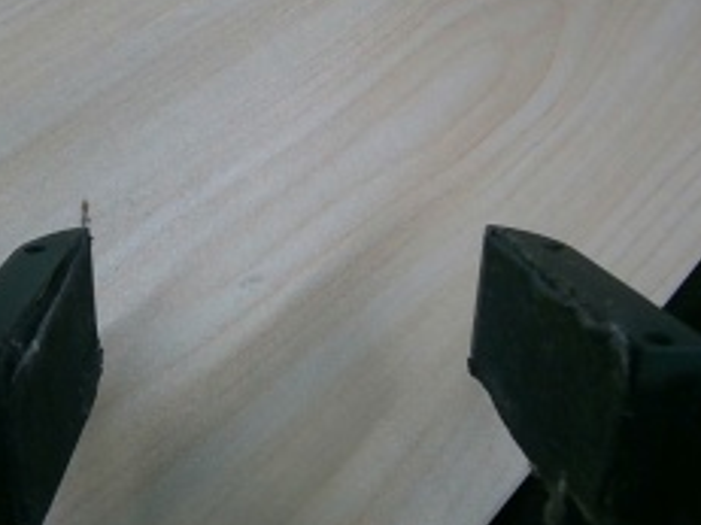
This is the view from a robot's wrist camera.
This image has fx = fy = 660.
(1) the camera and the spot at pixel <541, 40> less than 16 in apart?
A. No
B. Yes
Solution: B
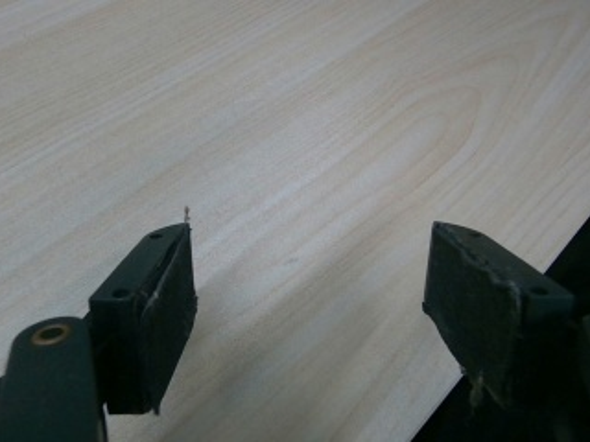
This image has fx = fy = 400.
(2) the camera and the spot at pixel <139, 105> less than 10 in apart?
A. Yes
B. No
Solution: A
